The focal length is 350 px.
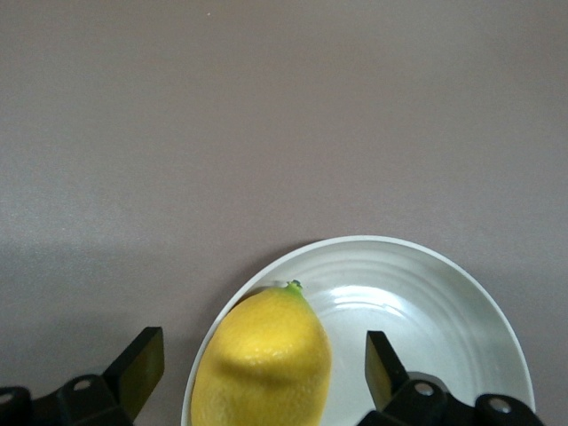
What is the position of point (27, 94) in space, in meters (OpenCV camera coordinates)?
(-0.155, -0.073, 0.203)

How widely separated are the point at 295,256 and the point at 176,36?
0.16 metres

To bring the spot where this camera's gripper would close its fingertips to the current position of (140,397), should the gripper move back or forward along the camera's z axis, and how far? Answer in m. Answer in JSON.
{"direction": "back", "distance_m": 0.037}

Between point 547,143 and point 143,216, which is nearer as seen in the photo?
point 143,216

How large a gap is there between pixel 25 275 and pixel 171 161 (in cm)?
10.3

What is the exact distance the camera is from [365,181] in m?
0.22

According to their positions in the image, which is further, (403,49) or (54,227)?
(403,49)

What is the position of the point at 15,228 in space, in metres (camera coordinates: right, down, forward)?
(-0.154, 0.007, 0.194)

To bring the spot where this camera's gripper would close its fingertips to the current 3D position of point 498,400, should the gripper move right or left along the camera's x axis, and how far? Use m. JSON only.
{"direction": "right", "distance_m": 0.070}

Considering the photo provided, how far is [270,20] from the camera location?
0.23m

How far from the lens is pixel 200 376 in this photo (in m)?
0.16

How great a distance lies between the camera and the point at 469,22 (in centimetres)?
24.8

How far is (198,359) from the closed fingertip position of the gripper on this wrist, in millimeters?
35

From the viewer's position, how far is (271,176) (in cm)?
21.6

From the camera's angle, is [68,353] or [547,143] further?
[547,143]

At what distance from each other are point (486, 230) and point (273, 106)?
0.16 metres

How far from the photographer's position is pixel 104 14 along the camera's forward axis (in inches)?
8.45

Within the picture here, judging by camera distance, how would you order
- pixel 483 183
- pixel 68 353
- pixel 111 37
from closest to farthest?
pixel 68 353 → pixel 111 37 → pixel 483 183

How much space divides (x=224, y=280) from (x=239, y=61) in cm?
13.9

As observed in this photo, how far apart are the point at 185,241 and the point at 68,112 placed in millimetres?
105

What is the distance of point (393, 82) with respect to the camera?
234 mm

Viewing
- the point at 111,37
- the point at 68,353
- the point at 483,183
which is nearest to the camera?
the point at 68,353

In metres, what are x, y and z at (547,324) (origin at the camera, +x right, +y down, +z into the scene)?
(0.174, 0.072, 0.227)

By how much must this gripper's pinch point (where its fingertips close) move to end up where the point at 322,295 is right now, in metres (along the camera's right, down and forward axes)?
(0.031, -0.017, 0.034)

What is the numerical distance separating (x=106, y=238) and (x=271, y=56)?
0.15 metres

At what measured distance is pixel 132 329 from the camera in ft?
0.64

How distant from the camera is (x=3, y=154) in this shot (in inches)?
7.78
